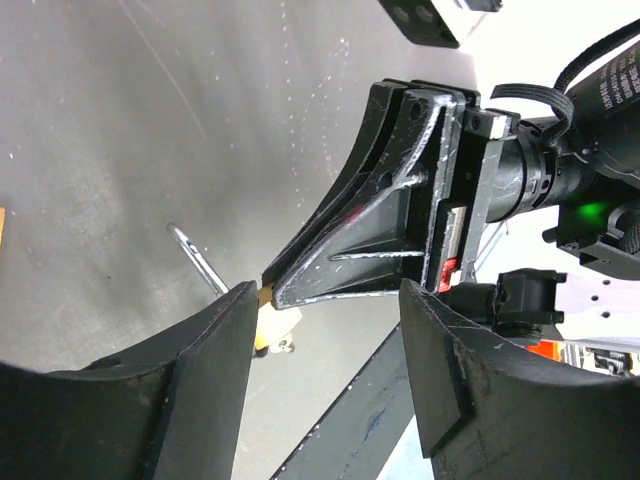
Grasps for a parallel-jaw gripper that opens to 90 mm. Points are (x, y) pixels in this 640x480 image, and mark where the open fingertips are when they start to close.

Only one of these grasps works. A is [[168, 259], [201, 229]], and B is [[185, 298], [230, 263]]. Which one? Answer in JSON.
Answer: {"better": "B", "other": "misses"}

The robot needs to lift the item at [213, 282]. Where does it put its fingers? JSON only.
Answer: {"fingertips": [[190, 292], [220, 263]]}

